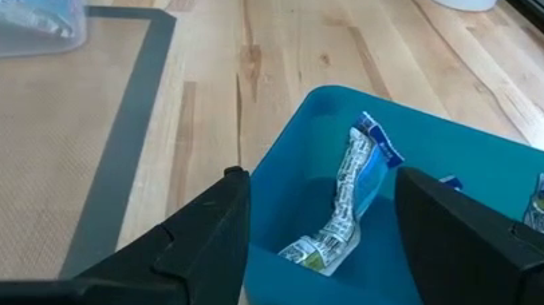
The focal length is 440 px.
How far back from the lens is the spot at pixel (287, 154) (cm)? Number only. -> 24.1
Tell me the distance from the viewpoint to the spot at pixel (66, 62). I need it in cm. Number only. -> 37.3
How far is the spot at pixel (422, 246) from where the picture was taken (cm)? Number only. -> 9.1
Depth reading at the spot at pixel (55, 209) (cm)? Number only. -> 26.2
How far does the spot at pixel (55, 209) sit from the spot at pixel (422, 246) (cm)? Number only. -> 23.3
